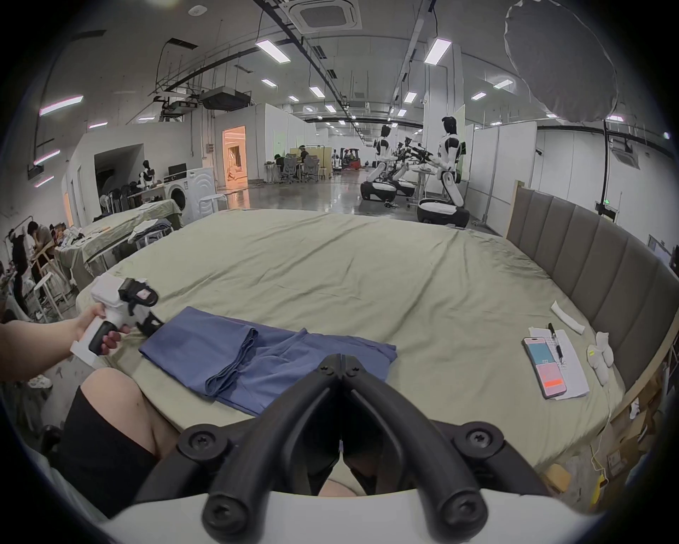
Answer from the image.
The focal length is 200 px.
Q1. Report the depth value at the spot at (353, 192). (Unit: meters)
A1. 4.94 metres

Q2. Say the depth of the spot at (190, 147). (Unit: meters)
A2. 5.31 metres

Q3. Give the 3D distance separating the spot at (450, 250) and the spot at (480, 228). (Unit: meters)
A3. 2.92 metres

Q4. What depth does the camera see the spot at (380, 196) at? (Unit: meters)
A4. 3.76 metres

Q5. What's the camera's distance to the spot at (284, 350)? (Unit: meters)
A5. 0.32 metres

